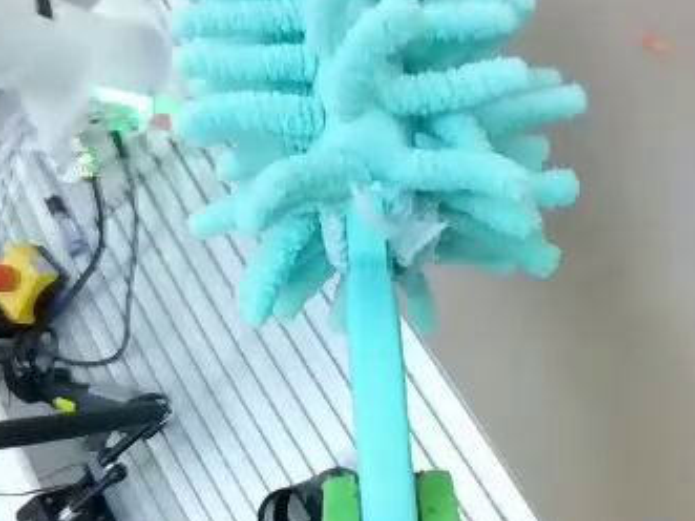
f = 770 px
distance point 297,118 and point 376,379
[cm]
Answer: 5.3 cm.
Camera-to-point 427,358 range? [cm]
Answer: 62.5 cm.
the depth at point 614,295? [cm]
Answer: 53.9 cm.
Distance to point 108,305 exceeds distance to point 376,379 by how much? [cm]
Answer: 71.0 cm.
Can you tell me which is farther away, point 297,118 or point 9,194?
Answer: Point 9,194.
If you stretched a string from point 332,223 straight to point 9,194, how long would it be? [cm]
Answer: 88.2 cm.
